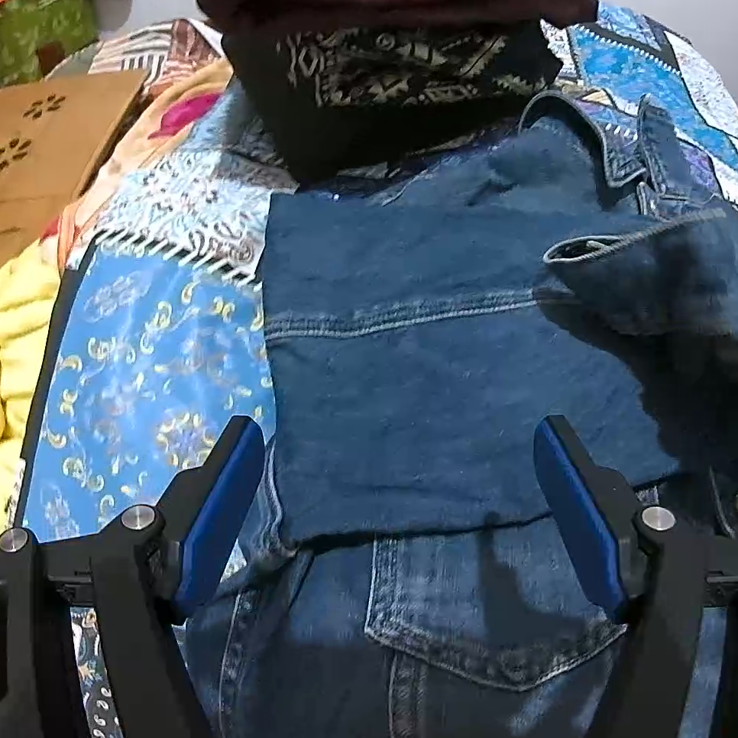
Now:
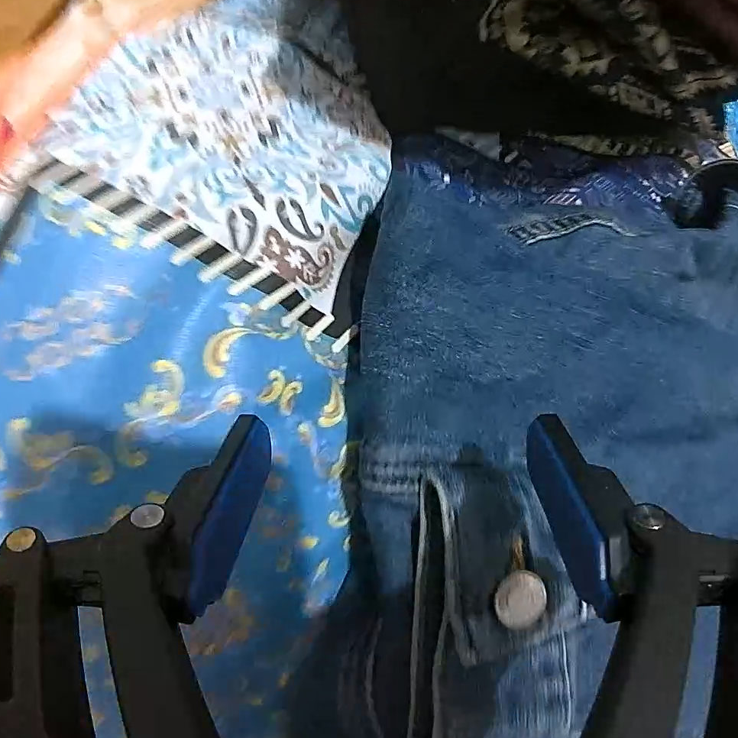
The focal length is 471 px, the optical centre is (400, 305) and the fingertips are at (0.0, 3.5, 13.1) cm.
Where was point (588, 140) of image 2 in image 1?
[458, 140]
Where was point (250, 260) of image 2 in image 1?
[202, 253]
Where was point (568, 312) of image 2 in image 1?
[395, 234]
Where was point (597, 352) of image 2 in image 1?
[419, 251]
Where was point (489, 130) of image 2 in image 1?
[378, 161]
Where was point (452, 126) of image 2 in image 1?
[348, 168]
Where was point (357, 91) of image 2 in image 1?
[276, 167]
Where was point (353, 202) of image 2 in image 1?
[260, 218]
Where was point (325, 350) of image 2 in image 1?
[249, 289]
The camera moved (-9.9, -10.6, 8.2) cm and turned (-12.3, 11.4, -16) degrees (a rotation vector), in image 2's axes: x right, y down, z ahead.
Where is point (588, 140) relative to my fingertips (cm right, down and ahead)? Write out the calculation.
In image 1: (458, 140)
Lens distortion: too large to triangulate
Depth ~ 25.3 cm
Right of the camera ~ 11.2 cm
Down from the camera ~ -9.8 cm
From the fingertips = (right, down, depth) - fingertips = (11.2, -9.8, 25.3) - (0.0, 3.5, 13.1) = (11.2, -13.3, 12.2) cm
Between the fingers? no
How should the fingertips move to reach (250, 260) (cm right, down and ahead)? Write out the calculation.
In image 1: (202, 253)
Lens distortion: small
With the camera's turn undone = (202, 253) rotated by (12.3, -11.4, 16) degrees = (105, 56)
Parallax in y = 56 - 260 = -204 px
Pixels from centre = 56 - 305 = -249 px
Depth = (focal length * move down - pixels from centre * move ahead) / parallax = (471 * (-10.6) - (-249) * 8.2) / (-204) = (-4992.6 - (-2041.8)) / (-204) = -2950.8 / (-204) = 14.5 cm
Right of the camera ~ -4.8 cm
Down from the camera ~ -1.5 cm
From the fingertips = (right, down, depth) - fingertips = (-4.8, -1.5, 14.5) - (0.0, 3.5, 13.1) = (-4.8, -5.0, 1.4) cm
Between the fingers? no
